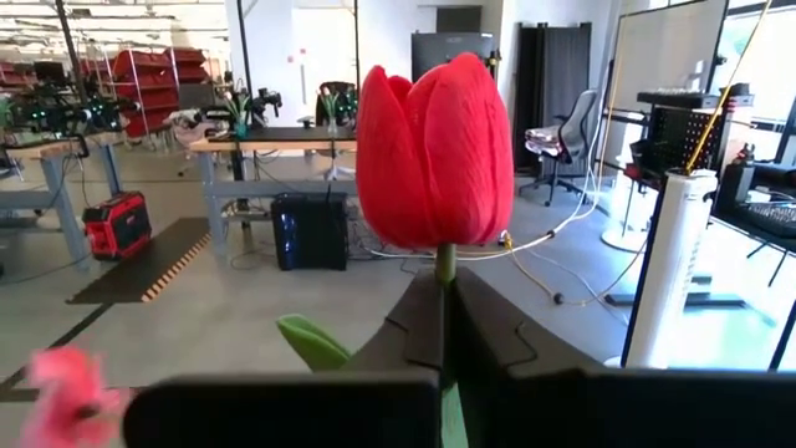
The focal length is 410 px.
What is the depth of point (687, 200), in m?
1.356
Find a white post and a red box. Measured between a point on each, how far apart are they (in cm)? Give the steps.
White post: pixel (667, 269), depth ≈ 145.9 cm
Red box: pixel (118, 223), depth ≈ 306.2 cm
Gap in the image plane ≈ 310.2 cm
Depth gap = 306.2 - 145.9 = 160.3 cm
Total distance = √(gap in the image plane² + depth gap²) = √(310.2² + 160.3²) = 349.2 cm
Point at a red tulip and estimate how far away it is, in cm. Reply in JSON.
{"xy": [434, 142], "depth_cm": 9.5}
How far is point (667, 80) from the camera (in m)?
3.363
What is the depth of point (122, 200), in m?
3.141
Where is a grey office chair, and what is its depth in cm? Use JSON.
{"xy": [572, 131], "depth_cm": 387.0}
